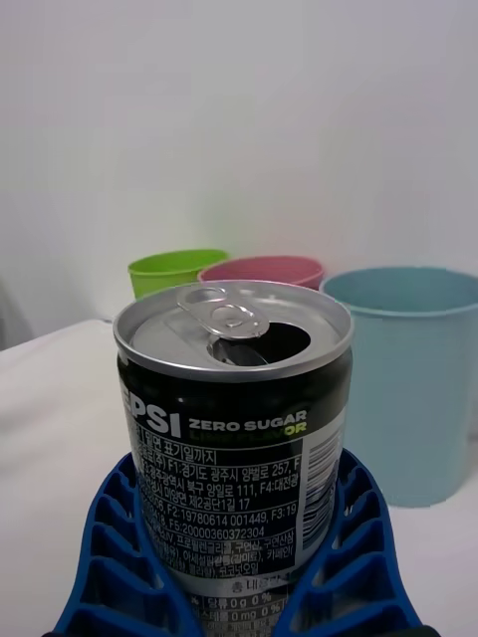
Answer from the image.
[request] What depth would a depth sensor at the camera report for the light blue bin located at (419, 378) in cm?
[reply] 35.5 cm
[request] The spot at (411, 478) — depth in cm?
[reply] 39.6 cm
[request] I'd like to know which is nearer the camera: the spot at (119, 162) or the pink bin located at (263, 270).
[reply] the pink bin located at (263, 270)
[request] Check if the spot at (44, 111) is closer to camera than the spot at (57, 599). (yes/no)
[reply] no
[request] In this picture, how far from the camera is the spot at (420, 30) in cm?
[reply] 38.5 cm
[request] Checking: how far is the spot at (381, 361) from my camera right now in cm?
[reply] 36.0 cm
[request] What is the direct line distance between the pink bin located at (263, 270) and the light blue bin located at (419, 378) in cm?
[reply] 29.4 cm
